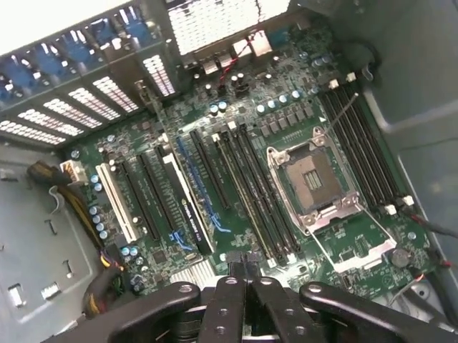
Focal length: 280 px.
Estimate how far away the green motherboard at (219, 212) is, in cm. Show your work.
True size ≈ 30.3 cm
Edge pixels: (123, 256), (382, 139)
Size in pixels = √((382 - 123)² + (256 - 139)²) = 284 px
Distance = focal length · true size / size in pixels = 280 · 30.3 / 284 = 29.9 cm
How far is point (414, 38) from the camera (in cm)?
21.7
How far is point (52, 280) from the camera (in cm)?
21.2
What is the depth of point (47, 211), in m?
0.242
